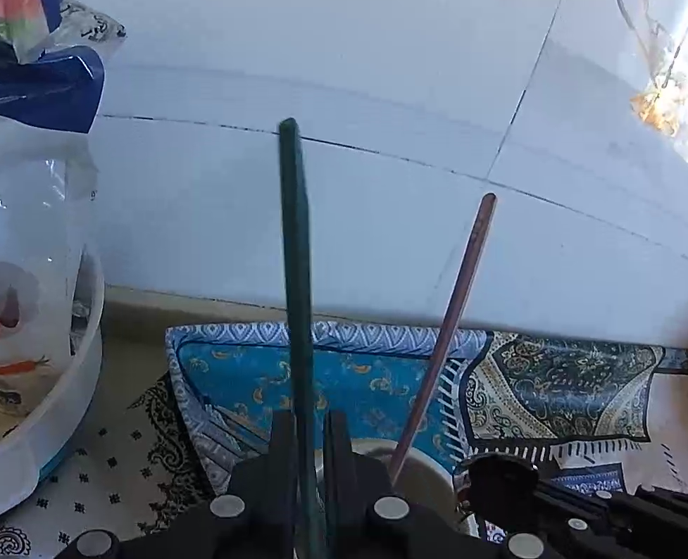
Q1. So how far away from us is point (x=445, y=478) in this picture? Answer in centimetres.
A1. 17.9 centimetres.

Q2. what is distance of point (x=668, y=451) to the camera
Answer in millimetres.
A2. 349 millimetres.

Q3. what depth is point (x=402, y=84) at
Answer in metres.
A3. 0.207 metres.

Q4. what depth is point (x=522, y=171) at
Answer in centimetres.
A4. 24.3 centimetres.

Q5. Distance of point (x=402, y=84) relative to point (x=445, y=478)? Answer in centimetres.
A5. 19.4 centimetres.

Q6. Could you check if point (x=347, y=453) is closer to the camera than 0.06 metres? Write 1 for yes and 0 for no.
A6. 0

